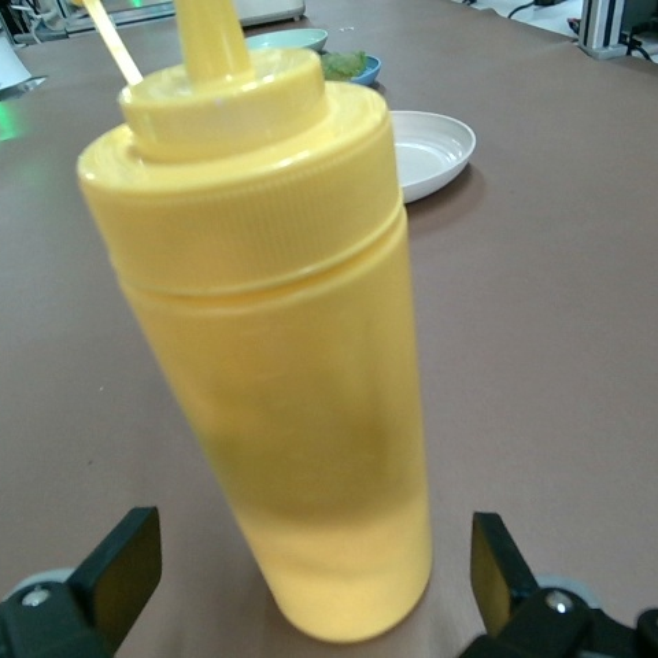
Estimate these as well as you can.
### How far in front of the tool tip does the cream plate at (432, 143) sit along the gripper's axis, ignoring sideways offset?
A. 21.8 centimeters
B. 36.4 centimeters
B. 36.4 centimeters

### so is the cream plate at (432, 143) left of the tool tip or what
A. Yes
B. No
B. No

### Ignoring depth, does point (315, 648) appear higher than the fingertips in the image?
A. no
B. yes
A. no

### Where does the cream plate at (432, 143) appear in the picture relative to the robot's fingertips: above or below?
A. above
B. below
A. above

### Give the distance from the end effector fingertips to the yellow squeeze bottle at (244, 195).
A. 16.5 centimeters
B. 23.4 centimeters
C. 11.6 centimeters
C. 11.6 centimeters

